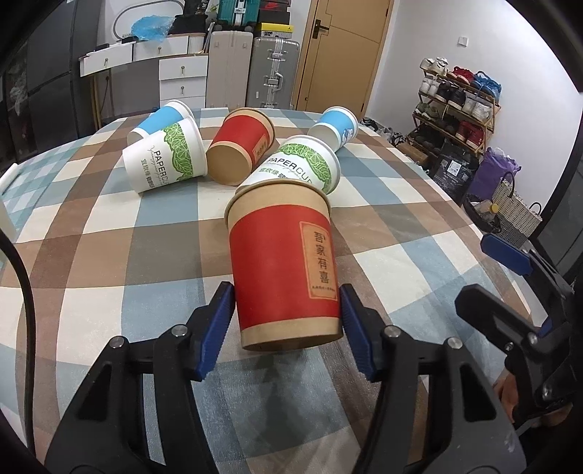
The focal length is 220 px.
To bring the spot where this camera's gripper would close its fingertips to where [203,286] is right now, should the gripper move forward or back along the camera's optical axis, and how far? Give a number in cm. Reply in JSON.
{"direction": "forward", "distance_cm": 4.1}

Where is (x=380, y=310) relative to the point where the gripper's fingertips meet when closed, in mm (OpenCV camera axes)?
(85, 36, 49)

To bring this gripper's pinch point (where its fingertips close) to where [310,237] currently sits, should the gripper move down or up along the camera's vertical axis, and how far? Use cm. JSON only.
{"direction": "up", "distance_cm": 3.1}

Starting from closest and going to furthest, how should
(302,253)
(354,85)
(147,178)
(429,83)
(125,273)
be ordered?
1. (302,253)
2. (125,273)
3. (147,178)
4. (429,83)
5. (354,85)

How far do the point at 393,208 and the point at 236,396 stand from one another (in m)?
0.300

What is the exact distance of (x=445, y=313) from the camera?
0.182 metres

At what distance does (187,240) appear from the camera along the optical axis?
20.2 cm

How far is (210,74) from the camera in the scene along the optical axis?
1.291 m

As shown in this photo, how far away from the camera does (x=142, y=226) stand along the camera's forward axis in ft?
0.666

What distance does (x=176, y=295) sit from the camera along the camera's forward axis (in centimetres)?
15.9

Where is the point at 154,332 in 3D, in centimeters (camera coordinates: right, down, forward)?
(-9.7, 7.5, 13.4)

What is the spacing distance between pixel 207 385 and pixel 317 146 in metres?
0.231

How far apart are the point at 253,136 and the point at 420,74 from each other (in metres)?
2.757

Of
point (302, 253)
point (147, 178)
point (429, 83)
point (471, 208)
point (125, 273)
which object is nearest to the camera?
point (302, 253)

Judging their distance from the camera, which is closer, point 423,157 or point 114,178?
point 114,178

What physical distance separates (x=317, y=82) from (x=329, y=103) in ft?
1.090

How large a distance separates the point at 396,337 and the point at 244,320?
7.4 cm

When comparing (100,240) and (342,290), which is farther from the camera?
(100,240)

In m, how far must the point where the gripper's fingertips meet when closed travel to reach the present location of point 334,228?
0.135

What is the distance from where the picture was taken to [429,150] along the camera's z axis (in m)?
1.615

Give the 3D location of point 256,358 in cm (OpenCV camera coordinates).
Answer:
(-2.0, 8.9, 13.7)

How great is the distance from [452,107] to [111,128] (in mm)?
2175

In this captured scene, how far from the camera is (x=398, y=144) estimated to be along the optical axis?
1.798m

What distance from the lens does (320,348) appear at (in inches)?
5.89

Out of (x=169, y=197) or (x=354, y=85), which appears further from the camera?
(x=354, y=85)

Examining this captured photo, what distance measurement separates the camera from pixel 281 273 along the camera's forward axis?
0.350 ft

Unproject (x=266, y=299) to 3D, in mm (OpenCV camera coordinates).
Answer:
(-9, 32, 103)
